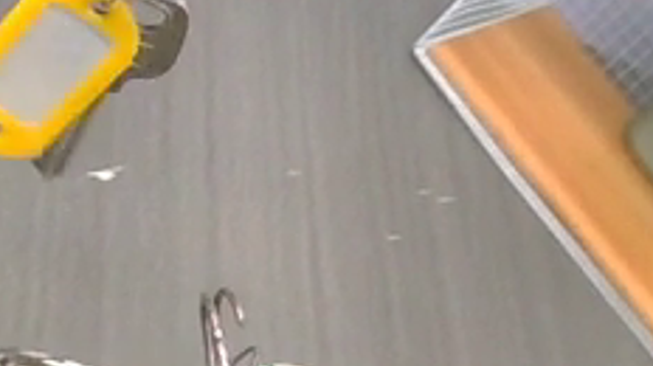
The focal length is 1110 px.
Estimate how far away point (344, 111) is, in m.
0.70
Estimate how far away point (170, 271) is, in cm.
55.5
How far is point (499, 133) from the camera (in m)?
0.76
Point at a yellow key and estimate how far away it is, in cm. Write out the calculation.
Pixel: (49, 63)
Edges: (2, 23), (88, 109)
Apparent size = √((88 − 2)² + (109 − 23)²) = 122 px
True size ≈ 2.2 cm
Distance from the camera = focal length × true size / apparent size = 1110 × 2.2 / 122 = 20.0 cm
